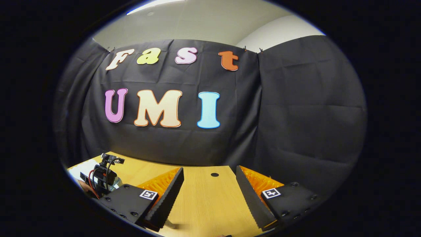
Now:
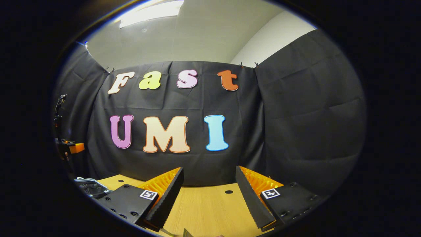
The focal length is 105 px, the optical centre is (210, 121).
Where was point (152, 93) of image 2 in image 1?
[149, 68]
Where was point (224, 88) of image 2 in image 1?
[223, 67]
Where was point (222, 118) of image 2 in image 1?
[217, 95]
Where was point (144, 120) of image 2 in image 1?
[138, 93]
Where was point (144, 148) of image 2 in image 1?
[135, 122]
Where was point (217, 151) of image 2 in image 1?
[208, 129]
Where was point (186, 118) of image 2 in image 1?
[180, 92]
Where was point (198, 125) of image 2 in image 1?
[192, 100]
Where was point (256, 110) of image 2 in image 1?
[253, 93]
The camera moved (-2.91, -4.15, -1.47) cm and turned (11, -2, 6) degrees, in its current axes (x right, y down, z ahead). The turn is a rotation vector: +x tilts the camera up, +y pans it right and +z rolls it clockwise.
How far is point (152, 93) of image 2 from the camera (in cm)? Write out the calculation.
Same point in image 1: (149, 68)
Lens distortion: too large to triangulate
Estimated depth ≈ 76.3 cm
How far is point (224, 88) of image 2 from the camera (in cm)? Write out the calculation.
Same point in image 1: (223, 67)
Lens distortion: too large to triangulate
Estimated depth ≈ 90.8 cm
